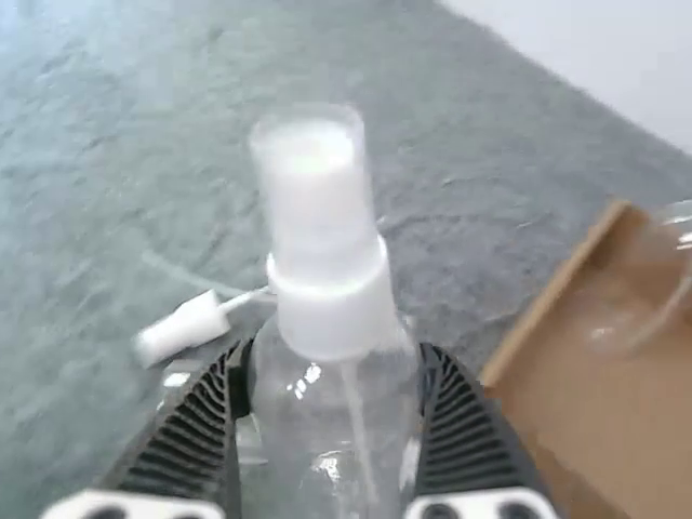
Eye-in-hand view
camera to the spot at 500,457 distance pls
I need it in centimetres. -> 8.7
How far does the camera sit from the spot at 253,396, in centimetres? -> 11.7
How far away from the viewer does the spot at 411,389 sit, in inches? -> 4.7
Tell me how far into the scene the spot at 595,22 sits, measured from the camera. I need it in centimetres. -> 48.4
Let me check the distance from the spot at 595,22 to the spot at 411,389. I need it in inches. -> 19.8
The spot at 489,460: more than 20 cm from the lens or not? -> no
